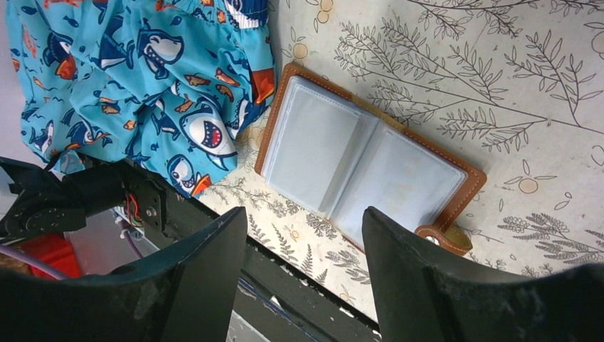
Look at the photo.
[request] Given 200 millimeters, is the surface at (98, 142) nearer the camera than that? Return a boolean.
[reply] False
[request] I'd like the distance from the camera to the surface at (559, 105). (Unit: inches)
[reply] The depth is 6.2 inches.
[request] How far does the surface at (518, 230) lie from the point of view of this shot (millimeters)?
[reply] Depth: 187 millimeters.
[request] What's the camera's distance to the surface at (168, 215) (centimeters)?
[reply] That's 41.4 centimeters.
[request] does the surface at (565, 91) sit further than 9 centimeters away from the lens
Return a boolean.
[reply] True
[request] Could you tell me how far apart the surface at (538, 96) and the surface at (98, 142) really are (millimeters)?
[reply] 435 millimeters or so.
